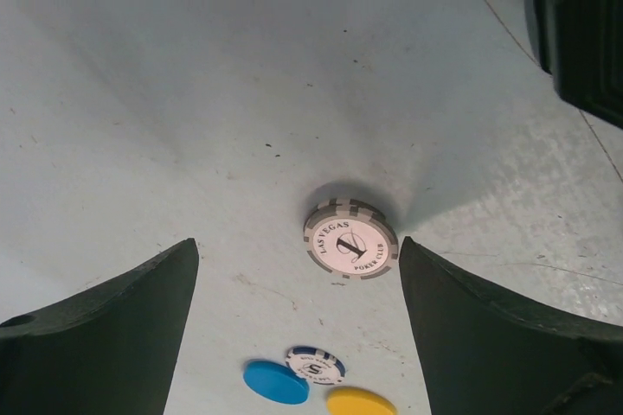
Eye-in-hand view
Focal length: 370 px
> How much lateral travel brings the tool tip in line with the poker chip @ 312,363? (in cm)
right 0.9
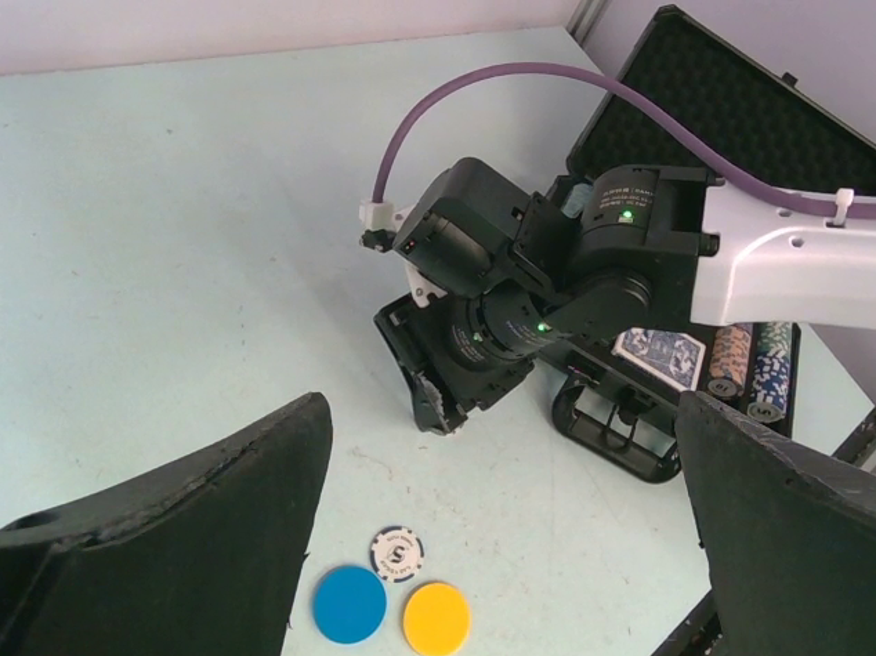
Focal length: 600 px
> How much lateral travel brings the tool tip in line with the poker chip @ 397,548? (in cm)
left 8.2
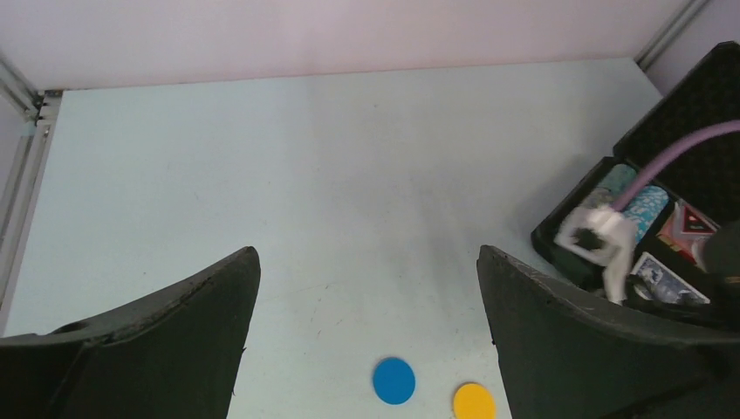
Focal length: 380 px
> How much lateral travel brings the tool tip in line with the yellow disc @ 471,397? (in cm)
right 11.9
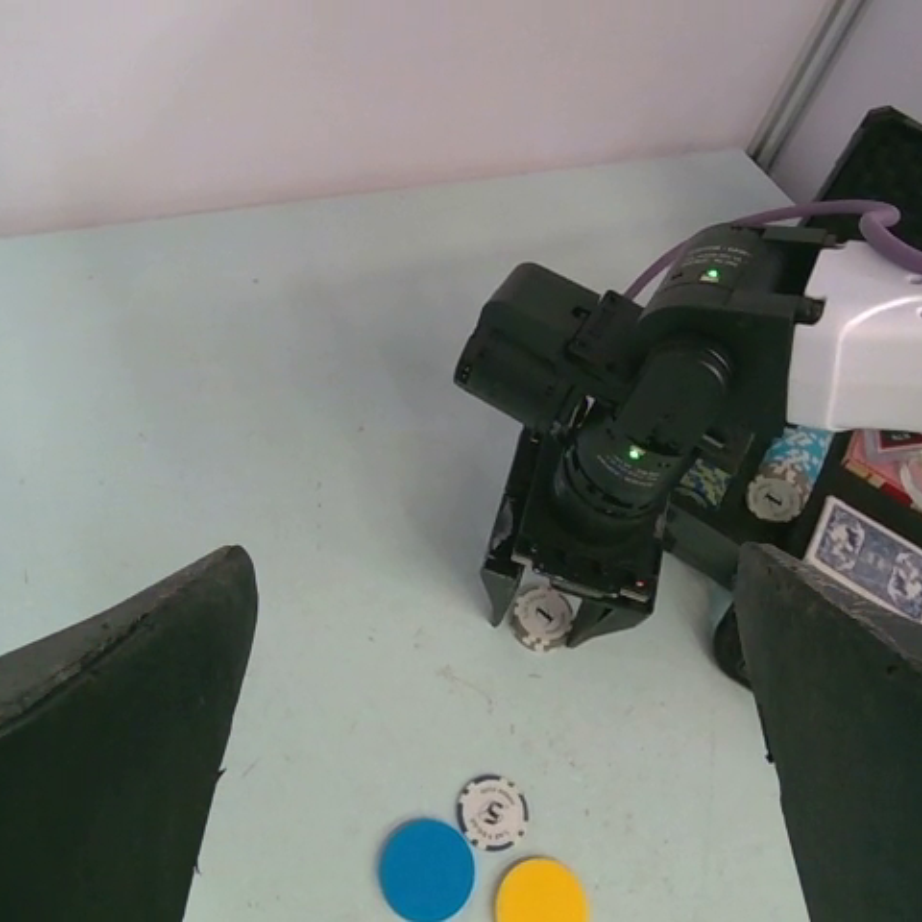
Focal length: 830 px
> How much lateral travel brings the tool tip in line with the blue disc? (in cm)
left 3.8
